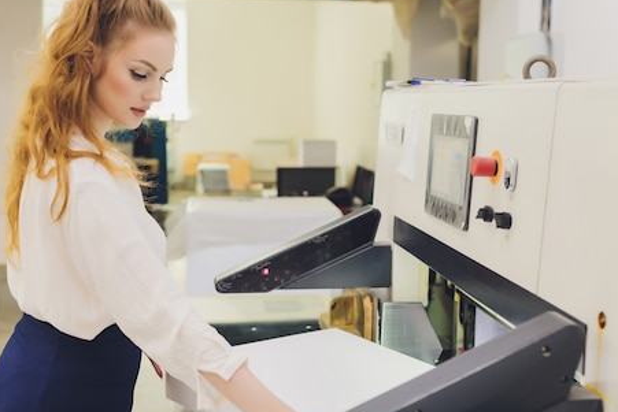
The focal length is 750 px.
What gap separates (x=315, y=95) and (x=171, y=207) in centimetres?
311

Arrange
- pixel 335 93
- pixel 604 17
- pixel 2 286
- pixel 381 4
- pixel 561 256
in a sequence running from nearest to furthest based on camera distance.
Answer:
pixel 561 256
pixel 604 17
pixel 2 286
pixel 381 4
pixel 335 93

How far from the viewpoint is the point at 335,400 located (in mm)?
1098

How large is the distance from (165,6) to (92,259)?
1.32ft

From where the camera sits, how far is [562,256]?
0.94m

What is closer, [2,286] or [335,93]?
[2,286]

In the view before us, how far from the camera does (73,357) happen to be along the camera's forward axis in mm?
1176

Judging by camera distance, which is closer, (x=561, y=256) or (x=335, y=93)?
(x=561, y=256)

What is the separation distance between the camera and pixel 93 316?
1134mm

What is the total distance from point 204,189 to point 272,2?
4.36 metres

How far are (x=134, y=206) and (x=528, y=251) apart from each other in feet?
1.87

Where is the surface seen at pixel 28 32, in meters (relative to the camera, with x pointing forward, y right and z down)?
(5.79, -2.14, -1.33)

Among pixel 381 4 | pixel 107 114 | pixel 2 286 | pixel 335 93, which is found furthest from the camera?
pixel 335 93

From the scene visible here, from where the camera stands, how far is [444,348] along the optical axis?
155 cm

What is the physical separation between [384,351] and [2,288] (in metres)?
4.60

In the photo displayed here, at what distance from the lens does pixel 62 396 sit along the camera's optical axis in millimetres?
1179

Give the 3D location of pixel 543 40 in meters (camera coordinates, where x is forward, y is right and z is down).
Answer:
(3.32, 1.05, -0.74)

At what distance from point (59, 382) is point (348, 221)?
0.74m

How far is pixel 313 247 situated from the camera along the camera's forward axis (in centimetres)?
161

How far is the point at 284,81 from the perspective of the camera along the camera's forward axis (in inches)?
417

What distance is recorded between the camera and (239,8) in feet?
33.9

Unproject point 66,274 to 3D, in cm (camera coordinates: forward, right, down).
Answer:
(112, -36, 10)

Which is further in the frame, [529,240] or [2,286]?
[2,286]
